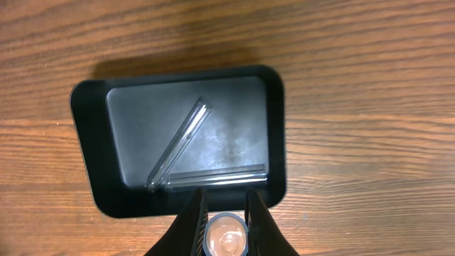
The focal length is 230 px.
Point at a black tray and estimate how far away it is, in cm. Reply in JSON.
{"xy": [130, 110], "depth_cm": 24.0}
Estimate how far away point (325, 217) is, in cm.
26.8
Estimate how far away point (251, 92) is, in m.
0.235
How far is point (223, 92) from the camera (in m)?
0.236
